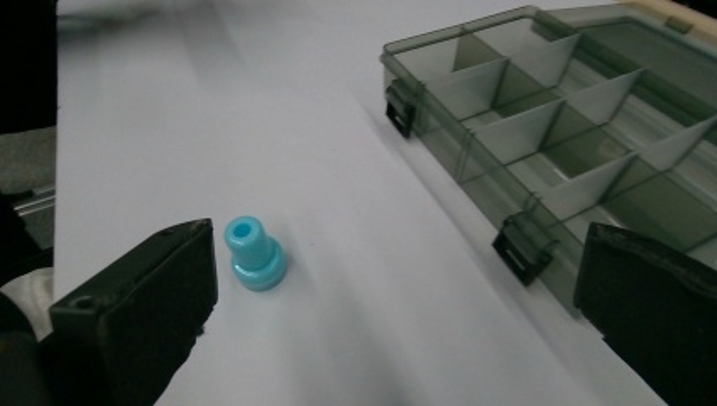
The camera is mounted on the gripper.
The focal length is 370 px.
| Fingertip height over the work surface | 8 cm |
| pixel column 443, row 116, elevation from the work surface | 4 cm |
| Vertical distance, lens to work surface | 17 cm |
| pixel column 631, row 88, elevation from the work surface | 3 cm |
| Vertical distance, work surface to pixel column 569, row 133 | 3 cm |
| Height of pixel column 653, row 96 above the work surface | 3 cm |
